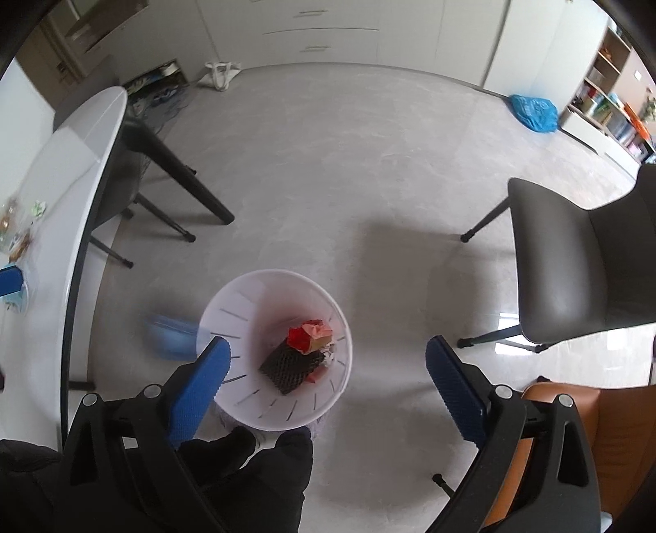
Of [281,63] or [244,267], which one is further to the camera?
[281,63]

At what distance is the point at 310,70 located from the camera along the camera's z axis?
1.34 m

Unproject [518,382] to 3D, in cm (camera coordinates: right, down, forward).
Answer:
(78.8, 45.7, 73.6)

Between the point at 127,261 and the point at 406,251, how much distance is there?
1.30m

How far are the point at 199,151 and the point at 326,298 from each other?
4.280 feet

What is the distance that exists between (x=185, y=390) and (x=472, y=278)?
1.00 meters

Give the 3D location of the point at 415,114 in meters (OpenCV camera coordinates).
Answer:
(0.493, -0.863, 1.139)

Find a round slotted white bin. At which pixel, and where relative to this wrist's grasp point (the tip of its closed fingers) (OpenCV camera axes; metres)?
[230,304], offset (-0.165, 0.020, 0.277)

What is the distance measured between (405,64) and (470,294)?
1.54 meters

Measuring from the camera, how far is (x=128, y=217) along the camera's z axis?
1.10 metres

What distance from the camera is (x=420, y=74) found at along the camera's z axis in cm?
127.2

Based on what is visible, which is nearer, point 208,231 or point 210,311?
point 210,311

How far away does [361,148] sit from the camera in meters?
1.08

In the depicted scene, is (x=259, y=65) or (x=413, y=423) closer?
(x=413, y=423)

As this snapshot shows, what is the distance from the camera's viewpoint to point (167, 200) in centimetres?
109.7

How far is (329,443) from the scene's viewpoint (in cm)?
73.5

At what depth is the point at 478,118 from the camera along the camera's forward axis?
112.6 centimetres

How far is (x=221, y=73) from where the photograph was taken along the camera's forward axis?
1334 millimetres
